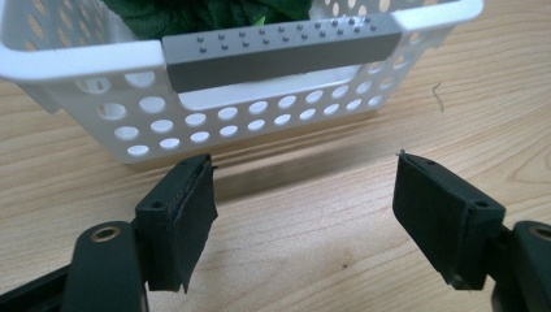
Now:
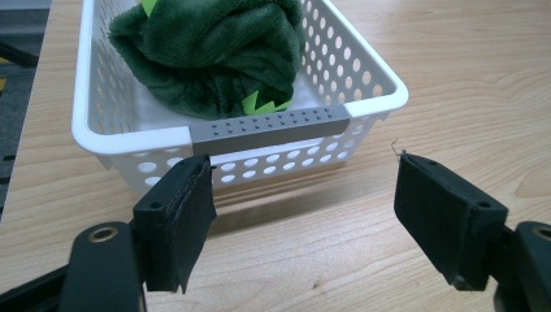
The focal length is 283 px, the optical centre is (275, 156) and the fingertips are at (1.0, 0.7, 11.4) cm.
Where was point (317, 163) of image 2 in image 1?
[343, 111]
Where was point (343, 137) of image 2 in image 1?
[381, 72]
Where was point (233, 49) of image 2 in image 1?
out of view
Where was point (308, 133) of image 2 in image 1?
[340, 56]
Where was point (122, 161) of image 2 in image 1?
[73, 102]
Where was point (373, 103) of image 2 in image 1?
[433, 12]
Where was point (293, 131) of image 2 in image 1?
[318, 51]
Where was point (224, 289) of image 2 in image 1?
[227, 272]
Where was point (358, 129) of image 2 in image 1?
[400, 61]
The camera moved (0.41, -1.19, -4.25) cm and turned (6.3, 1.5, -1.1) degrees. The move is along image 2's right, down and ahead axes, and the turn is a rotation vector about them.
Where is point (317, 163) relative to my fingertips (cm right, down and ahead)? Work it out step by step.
In image 1: (343, 111)
Lens distortion: small
With the camera's turn undone = (343, 111) rotated by (-6.3, -1.5, 1.1) degrees = (335, 144)
Disparity in y = 144 − 163 = -19 px
Pixels from centre = 144 − 156 = -12 px
Depth = (focal length × move down − pixels from centre × move ahead) ÷ disparity = (283 × (-1.19) − (-12) × (-4.25)) ÷ (-19) = (-336.77 − 51) ÷ (-19) = -387.77 ÷ (-19) = 20.4 cm
Right of the camera = (x − centre x) × depth ÷ focal length = (317 − 275) × 20.4 ÷ 283 = 3.0 cm
Down from the camera = (y − centre y) × depth ÷ focal length = (163 − 156) × 20.4 ÷ 283 = 0.5 cm
Offset = (right, down, depth) − fingertips = (3.0, 0.5, 20.4) − (1.0, 0.7, 11.4) = (2.0, -0.2, 9.0) cm
Is that point where the fingertips would close? no
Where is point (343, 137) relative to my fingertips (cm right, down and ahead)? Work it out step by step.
In image 1: (381, 72)
Lens distortion: small
With the camera's turn undone = (381, 72) rotated by (-6.3, -1.5, 1.1) degrees = (371, 107)
Disparity in y = 107 − 137 = -30 px
Pixels from centre = 107 − 156 = -49 px
Depth = (focal length × move down − pixels from centre × move ahead) ÷ disparity = (283 × (-1.19) − (-49) × (-4.25)) ÷ (-30) = (-336.77 − 208.25) ÷ (-30) = -545.02 ÷ (-30) = 18.2 cm
Right of the camera = (x − centre x) × depth ÷ focal length = (343 − 275) × 18.2 ÷ 283 = 4.4 cm
Down from the camera = (y − centre y) × depth ÷ focal length = (137 − 156) × 18.2 ÷ 283 = -1.2 cm
Offset = (right, down, depth) − fingertips = (4.4, -1.2, 18.2) − (1.0, 0.7, 11.4) = (3.4, -1.9, 6.8) cm
Is that point where the fingertips would close? no
